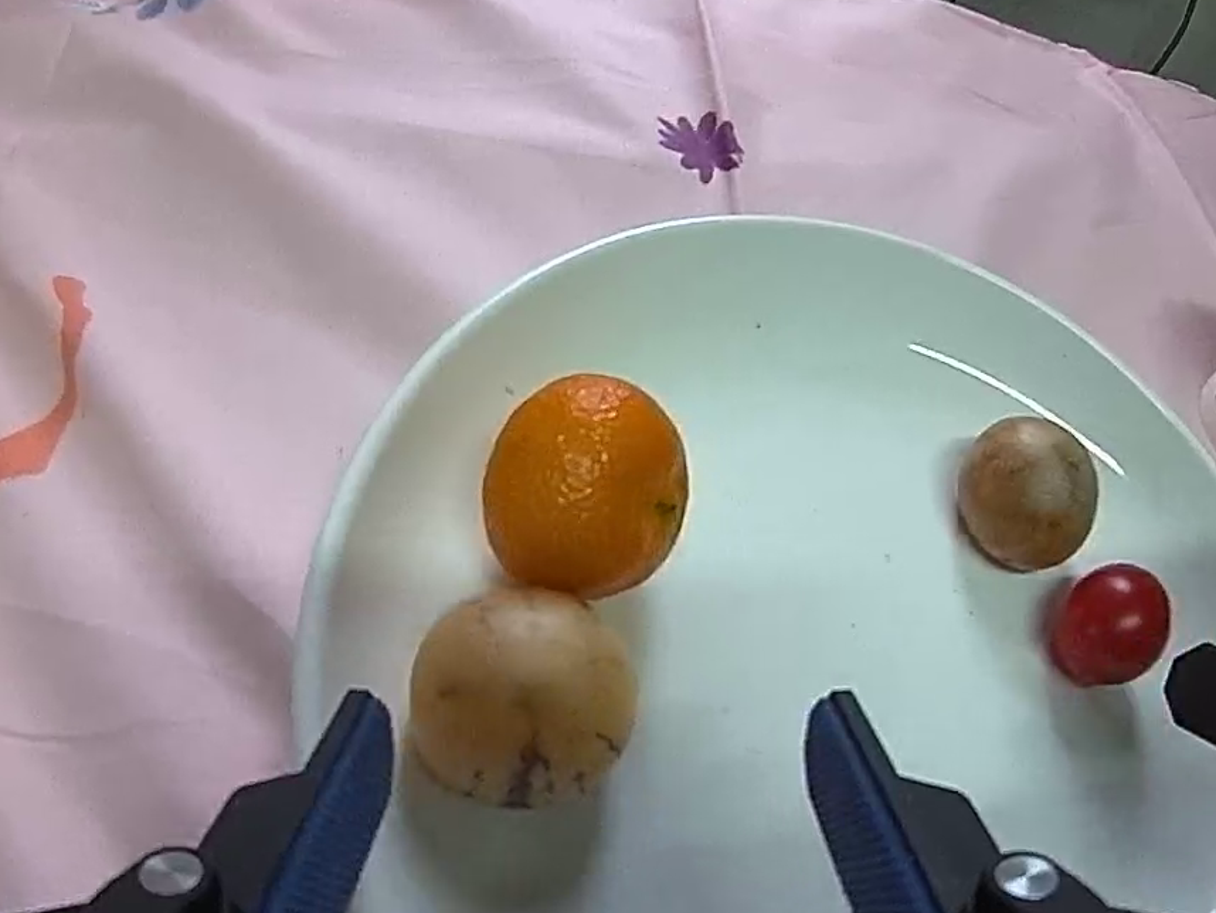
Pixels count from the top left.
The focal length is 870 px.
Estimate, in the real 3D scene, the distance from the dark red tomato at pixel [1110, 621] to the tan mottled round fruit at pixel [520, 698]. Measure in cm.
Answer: 15
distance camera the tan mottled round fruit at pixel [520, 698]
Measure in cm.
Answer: 14
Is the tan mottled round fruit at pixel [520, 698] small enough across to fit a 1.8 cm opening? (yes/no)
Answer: no
